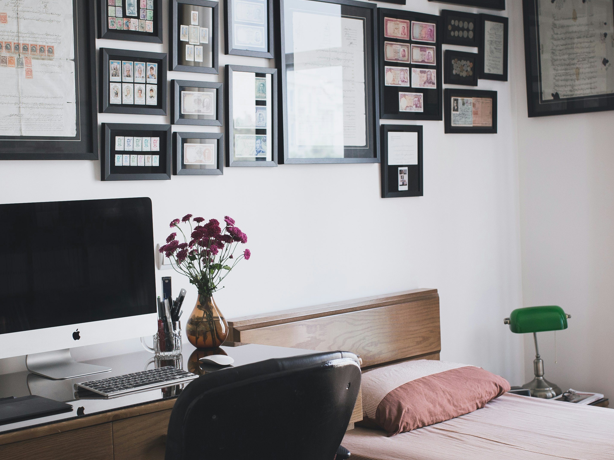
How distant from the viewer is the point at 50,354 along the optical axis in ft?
7.82

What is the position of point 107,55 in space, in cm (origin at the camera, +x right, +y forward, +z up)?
(-63, 260, 56)

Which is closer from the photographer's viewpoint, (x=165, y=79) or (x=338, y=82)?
(x=165, y=79)

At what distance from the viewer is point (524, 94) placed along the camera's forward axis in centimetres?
423

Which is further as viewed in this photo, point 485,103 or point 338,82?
point 485,103

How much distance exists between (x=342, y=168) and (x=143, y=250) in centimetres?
119

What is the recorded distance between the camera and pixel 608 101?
395 centimetres

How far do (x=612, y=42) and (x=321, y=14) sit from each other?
4.86ft

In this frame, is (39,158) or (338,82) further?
(338,82)

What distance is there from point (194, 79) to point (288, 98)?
44cm

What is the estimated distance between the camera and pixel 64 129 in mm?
2522

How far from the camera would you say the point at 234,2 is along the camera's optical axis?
299 centimetres

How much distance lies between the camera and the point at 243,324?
9.45 feet

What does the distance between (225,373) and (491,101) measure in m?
2.87

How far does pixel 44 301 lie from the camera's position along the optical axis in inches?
87.4

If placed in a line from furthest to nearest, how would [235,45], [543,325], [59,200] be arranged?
[543,325], [235,45], [59,200]

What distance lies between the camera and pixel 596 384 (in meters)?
4.08

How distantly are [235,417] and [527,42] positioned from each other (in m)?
3.12

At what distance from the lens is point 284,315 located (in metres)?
3.03

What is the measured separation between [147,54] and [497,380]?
184 cm

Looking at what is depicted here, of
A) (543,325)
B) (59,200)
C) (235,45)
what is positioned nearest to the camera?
(59,200)

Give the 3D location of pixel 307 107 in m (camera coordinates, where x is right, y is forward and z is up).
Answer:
(0.00, 3.27, 0.48)

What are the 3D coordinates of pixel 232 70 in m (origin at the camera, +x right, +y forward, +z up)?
(-0.27, 2.98, 0.58)
